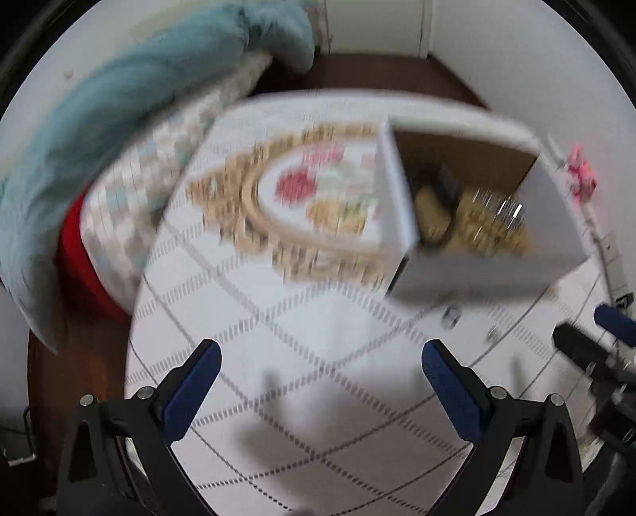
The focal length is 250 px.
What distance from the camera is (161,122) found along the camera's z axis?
0.29 meters

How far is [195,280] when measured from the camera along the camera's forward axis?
21.0 cm

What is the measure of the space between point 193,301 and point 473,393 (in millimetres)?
218

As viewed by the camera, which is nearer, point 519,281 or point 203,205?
point 519,281

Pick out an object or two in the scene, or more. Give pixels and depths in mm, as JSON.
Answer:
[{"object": "checked pillow", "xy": [151, 179], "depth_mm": 262}, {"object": "blurred box", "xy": [477, 270], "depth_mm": 136}]

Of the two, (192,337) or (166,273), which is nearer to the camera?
(192,337)

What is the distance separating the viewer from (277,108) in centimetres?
31.4

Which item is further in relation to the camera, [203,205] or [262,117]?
[262,117]

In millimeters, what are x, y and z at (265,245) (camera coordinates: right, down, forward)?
(-51, -22, 220)

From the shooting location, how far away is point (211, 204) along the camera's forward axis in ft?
0.80

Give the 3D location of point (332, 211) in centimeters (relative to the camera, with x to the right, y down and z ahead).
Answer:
(1.2, -5.6, 23.0)

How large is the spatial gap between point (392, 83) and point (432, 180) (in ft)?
4.77

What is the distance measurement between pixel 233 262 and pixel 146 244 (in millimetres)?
147

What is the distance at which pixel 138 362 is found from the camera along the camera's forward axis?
0.586 ft

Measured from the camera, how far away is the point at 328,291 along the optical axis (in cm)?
20.0

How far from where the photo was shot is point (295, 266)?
0.21 m

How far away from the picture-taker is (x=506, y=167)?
0.596 feet

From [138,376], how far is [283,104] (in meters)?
0.41
